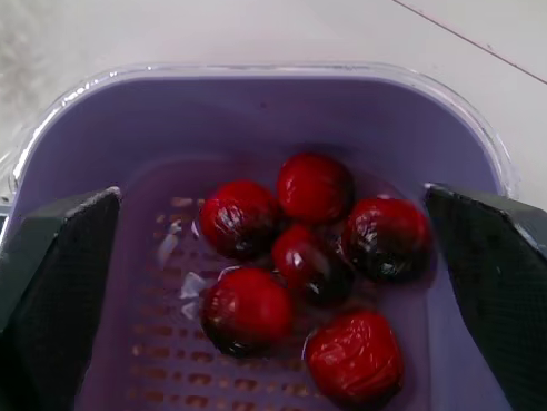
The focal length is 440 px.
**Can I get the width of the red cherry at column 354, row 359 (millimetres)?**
That'd be about 30 mm.

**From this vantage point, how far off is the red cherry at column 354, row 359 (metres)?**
Looks like 0.143 m.

